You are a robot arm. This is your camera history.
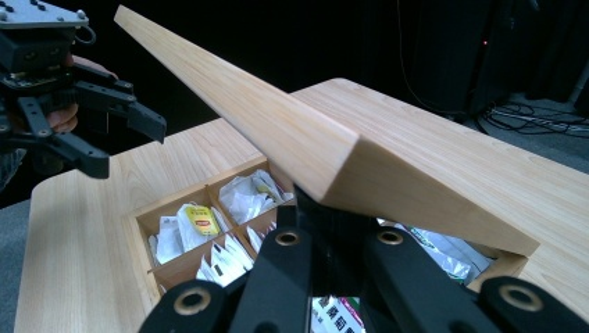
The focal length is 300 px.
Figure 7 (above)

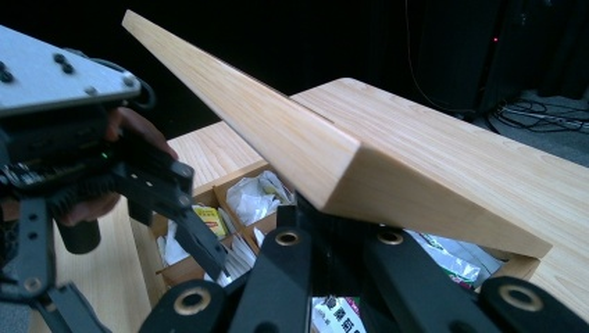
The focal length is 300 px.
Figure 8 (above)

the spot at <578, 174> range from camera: 36 centimetres
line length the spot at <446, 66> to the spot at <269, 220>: 158 centimetres
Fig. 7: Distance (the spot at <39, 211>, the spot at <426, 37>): 163 centimetres
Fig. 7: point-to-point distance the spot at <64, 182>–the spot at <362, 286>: 52 centimetres
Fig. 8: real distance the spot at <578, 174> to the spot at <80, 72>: 50 centimetres
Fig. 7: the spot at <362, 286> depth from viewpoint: 8 centimetres
